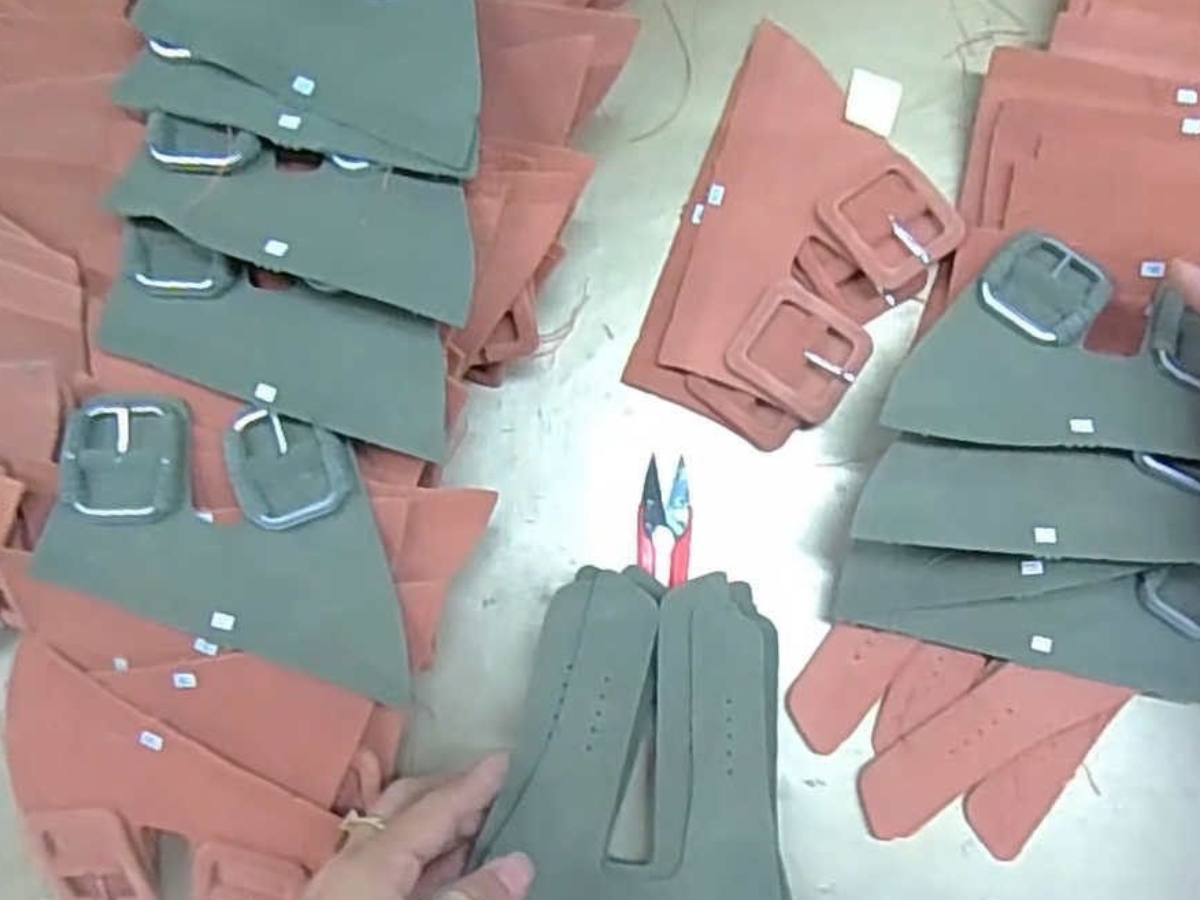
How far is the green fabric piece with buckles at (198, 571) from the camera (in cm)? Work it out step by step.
Edge pixels: (33, 548), (411, 673)
True span ≈ 14.7 cm
Apparent span = √((411 - 33)² + (673 - 548)²) = 398 px
Focal length ≈ 920 px
Depth = focal length · true span / apparent span = 920 · 14.7 / 398 = 34.0 cm
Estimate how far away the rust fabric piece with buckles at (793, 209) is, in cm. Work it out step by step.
Edge pixels: (810, 52), (639, 391)
True span ≈ 16.4 cm
Apparent span = √((810 - 639)² + (391 - 52)²) = 380 px
Depth = focal length · true span / apparent span = 920 · 16.4 / 380 = 39.7 cm
